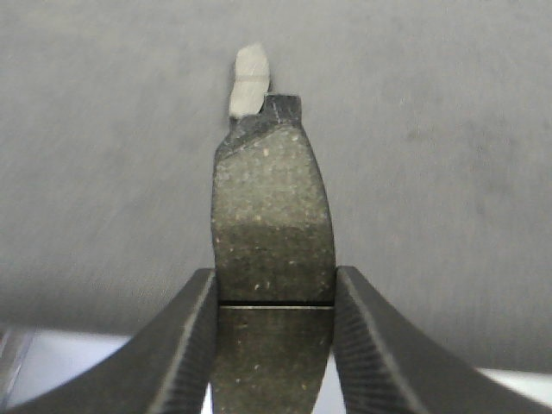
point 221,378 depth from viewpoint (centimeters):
12
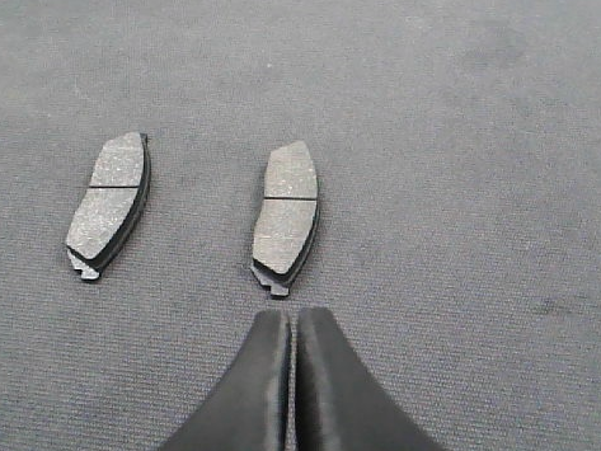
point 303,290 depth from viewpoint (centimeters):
35
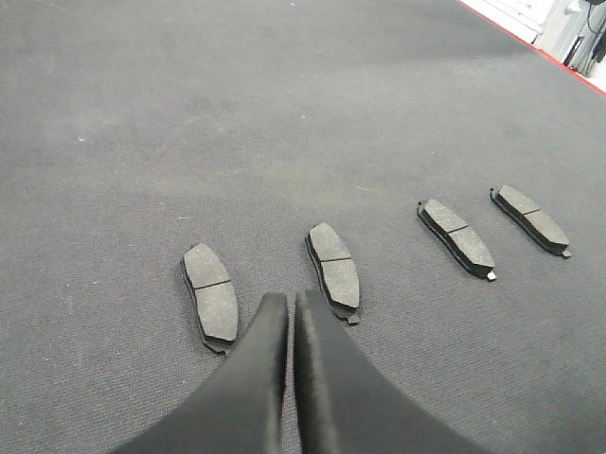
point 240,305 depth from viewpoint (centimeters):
40
